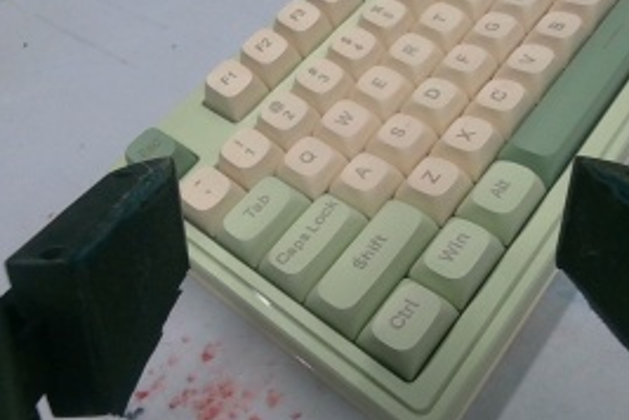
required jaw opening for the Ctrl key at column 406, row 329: 0.017 metres.
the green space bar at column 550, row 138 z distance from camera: 0.153 metres.
